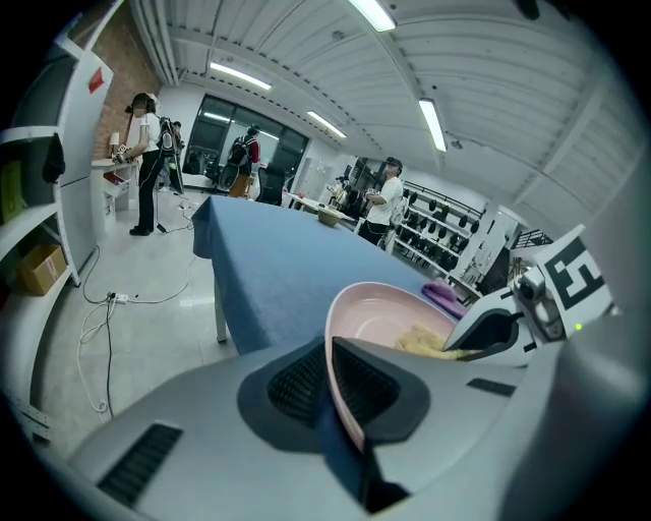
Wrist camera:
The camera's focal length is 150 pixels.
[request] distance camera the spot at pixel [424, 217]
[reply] 282.3cm
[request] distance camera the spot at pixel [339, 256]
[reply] 36.0cm
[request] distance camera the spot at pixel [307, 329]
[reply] 14.1cm
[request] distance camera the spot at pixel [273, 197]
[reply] 219.0cm
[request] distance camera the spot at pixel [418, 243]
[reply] 296.6cm
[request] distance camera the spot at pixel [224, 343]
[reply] 73.8cm
